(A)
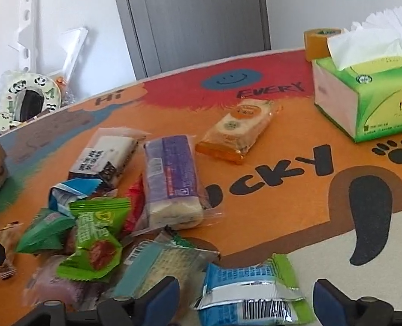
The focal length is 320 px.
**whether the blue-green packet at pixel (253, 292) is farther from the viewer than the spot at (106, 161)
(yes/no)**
no

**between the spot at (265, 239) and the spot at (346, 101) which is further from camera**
spot at (346, 101)

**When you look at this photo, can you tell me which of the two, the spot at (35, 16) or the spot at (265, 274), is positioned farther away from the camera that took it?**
spot at (35, 16)

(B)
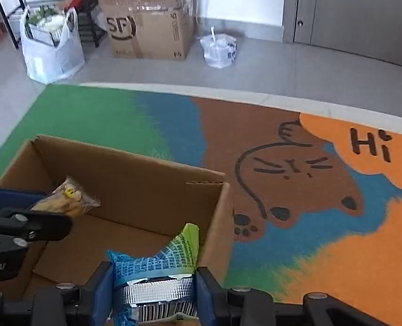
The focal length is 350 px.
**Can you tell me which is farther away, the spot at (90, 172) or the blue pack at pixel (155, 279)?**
spot at (90, 172)

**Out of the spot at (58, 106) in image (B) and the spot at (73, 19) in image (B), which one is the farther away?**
spot at (73, 19) in image (B)

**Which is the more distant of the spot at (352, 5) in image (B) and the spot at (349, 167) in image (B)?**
spot at (352, 5) in image (B)

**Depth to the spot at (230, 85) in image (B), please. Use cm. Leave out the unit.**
158.3

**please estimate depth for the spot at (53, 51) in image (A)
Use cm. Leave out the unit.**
174.6

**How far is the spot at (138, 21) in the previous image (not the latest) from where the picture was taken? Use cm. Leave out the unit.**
177.3

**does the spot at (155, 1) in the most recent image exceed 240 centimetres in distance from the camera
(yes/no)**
no

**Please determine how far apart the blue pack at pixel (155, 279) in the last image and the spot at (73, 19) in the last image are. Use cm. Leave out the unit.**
170.3

